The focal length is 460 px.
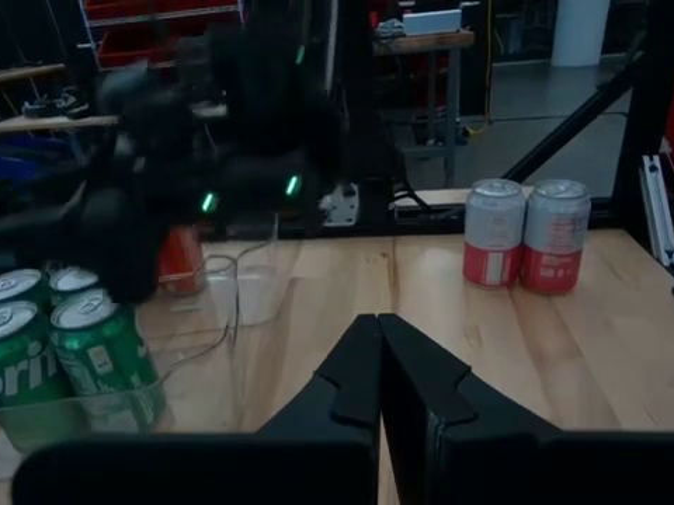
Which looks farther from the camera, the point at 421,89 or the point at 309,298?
the point at 421,89

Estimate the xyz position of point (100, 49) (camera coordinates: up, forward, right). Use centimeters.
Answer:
(156.6, 347.1, -182.7)

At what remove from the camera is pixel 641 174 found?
2.082 feet

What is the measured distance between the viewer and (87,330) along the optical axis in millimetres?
352

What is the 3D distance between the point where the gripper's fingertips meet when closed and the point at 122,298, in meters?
0.197

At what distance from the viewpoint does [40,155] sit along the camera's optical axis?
3.086 m

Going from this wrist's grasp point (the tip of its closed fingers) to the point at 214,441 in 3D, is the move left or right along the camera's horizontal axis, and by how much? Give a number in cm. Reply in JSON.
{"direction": "left", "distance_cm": 1.8}

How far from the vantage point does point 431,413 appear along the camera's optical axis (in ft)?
0.206

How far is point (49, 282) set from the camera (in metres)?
0.420

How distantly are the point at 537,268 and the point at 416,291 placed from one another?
144 mm

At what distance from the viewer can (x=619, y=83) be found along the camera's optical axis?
615mm

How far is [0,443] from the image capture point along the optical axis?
376mm

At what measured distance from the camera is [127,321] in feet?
1.273

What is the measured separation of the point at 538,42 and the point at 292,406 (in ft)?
20.758

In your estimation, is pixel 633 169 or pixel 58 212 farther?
pixel 633 169

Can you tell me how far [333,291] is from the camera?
0.593 m

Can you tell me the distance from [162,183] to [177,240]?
297mm

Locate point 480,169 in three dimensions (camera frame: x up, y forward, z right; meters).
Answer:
(0.606, 3.320, 1.043)

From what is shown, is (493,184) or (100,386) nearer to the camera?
(100,386)

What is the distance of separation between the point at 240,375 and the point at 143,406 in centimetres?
11.7

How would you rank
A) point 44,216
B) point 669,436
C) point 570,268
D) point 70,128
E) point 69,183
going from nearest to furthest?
point 669,436 → point 44,216 → point 69,183 → point 570,268 → point 70,128

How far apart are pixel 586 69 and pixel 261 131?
620.0cm

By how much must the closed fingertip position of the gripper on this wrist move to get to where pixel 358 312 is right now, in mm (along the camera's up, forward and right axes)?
(-51, 437, 17)

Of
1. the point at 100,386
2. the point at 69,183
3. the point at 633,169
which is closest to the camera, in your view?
the point at 69,183

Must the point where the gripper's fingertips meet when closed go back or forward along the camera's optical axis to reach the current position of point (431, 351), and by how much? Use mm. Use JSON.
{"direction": "back", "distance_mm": 27}

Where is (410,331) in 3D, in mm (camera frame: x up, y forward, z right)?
(-16, 93, 15)

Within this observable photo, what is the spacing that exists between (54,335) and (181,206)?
16.5 centimetres
